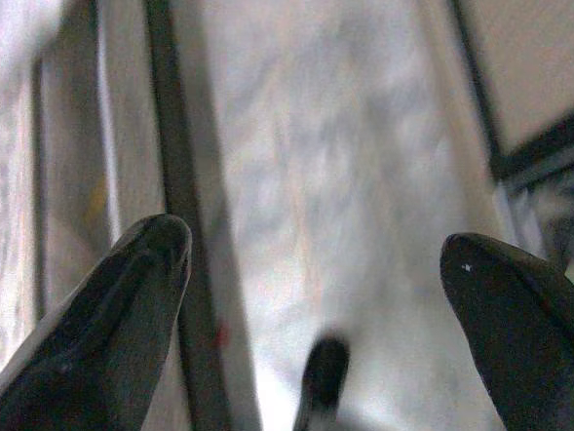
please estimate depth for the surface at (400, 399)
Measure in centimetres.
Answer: 63.6
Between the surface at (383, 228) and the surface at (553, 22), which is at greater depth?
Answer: surface at (383, 228)
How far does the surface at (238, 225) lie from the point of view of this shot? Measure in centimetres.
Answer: 70.4
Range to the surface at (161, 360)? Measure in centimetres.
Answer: 8.5
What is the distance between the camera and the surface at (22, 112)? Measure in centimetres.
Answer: 30.2
